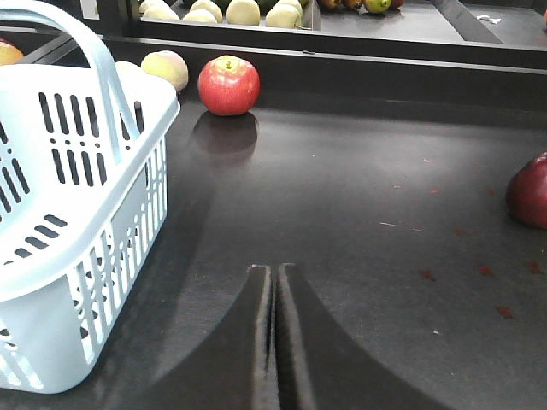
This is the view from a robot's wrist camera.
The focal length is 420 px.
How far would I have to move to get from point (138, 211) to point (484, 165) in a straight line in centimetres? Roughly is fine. 49cm or so.
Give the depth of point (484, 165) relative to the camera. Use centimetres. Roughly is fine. Around 61cm.
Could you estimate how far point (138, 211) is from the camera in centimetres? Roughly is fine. About 37cm from the camera.
